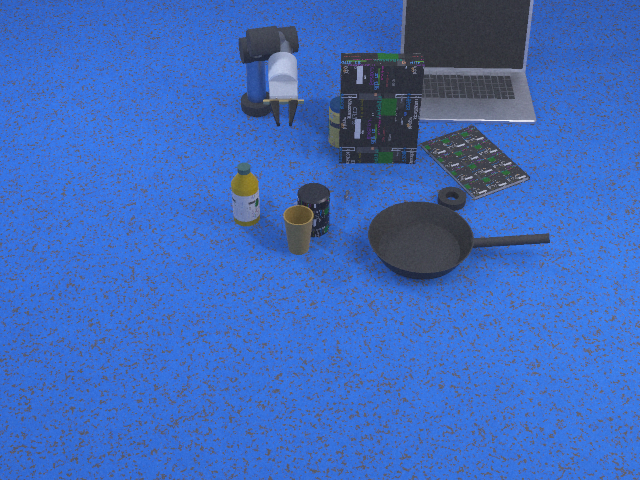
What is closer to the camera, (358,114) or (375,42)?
(358,114)

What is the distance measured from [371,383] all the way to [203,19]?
1.484 metres

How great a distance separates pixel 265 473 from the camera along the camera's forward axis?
1801 millimetres

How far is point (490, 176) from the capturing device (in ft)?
7.949

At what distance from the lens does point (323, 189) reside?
7.312 feet

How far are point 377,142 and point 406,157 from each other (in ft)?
0.291

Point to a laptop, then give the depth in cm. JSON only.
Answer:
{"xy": [471, 59], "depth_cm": 275.2}

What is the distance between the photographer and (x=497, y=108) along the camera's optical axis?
8.646 feet

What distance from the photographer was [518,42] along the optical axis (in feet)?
8.946

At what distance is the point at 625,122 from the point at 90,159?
1.411m

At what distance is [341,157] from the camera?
8.075ft

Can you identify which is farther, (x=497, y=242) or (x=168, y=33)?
(x=168, y=33)

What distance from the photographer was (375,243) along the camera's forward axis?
223.0 cm

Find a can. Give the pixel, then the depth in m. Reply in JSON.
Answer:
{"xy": [317, 205], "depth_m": 2.202}

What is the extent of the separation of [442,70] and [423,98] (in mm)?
153

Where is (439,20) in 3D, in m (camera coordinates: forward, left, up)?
(2.702, -0.331, 0.607)

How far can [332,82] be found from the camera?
2743 millimetres

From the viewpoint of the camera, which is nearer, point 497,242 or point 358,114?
point 497,242

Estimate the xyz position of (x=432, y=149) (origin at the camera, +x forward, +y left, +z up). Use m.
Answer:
(2.502, -0.288, 0.232)
